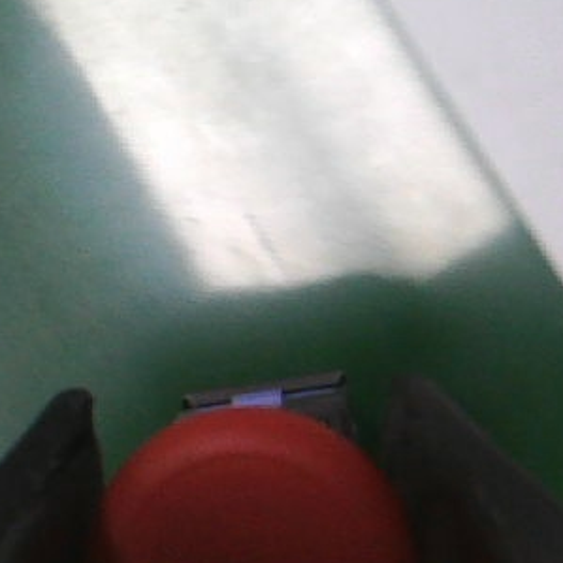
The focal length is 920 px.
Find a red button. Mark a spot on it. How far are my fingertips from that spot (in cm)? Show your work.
Where the fingertips would meet: at (258, 460), depth ≈ 11.7 cm
Red button: at (251, 552), depth ≈ 9.3 cm
Ahead = object depth - fingertip depth = 9.3 - 11.7 = -2.4 cm
Right of the fingertips ≈ -0.1 cm
Down from the fingertips ≈ 0.3 cm
Distance = sqrt(ahead^2 + right^2 + down^2) = sqrt((-2.4)^2 + (-0.1)^2 + 0.3^2) = 2.4 cm
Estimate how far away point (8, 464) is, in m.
0.093
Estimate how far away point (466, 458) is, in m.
0.092
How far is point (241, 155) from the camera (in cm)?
20.6
